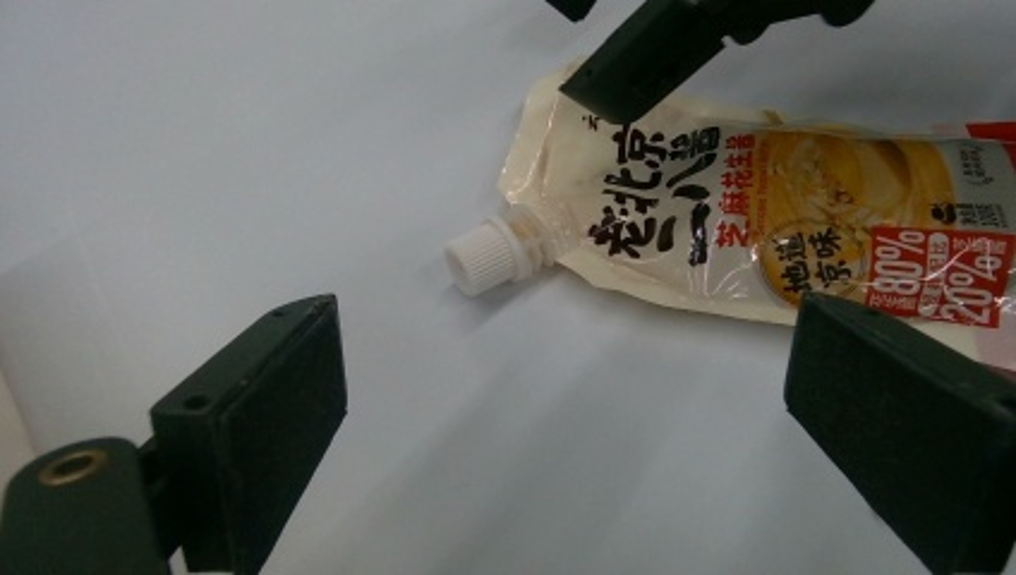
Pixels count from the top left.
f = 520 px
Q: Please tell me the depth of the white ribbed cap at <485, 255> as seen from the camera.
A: 14.6 centimeters
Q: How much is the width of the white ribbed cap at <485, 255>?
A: 2.1 centimeters
